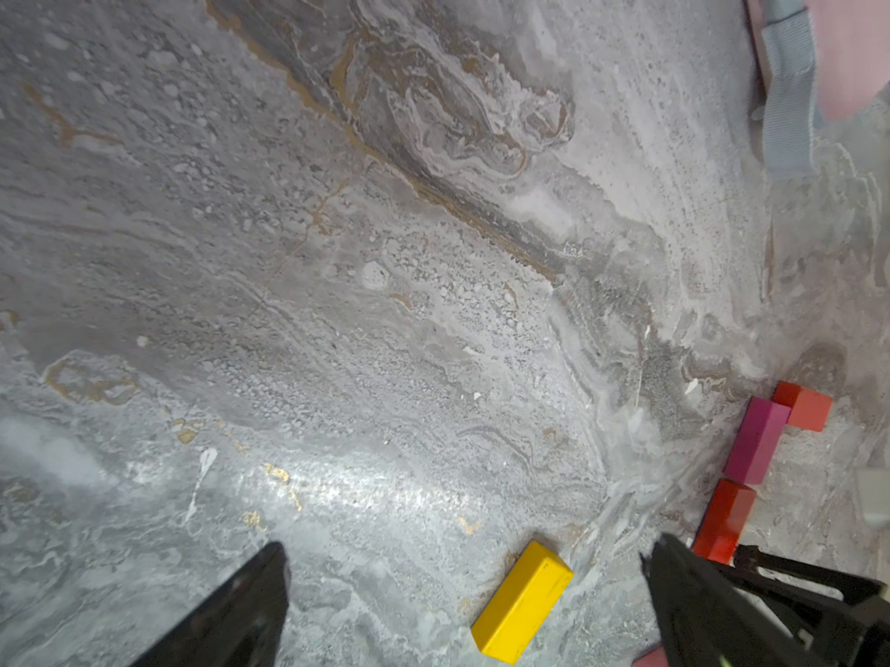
Question: Please report the distance between the fingertips and the red block near column 730, row 508. (in inches) Roughly is fine. Say it as you would aloud.
Answer: Eleven inches.

Question: Distance of the pink block near column 766, row 415 from the gripper fingertips? (in inches) Roughly is fine. Say it as you would aloud.
Answer: Eleven inches.

Question: How far forward of the tool tip is the yellow block near column 522, row 603, along the tool axis? (in inches) Roughly is fine. Say it as you would aloud.
Answer: Two inches.

